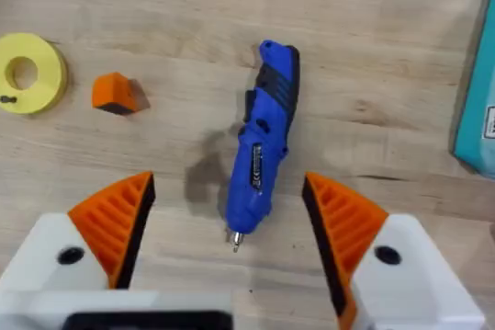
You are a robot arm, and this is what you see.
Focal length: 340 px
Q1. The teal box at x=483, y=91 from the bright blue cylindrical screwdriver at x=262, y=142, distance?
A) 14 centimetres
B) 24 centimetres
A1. B

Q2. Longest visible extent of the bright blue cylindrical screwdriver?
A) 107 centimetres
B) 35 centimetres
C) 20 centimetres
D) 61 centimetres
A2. C

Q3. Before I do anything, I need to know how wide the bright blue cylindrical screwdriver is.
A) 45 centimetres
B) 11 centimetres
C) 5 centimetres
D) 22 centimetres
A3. C

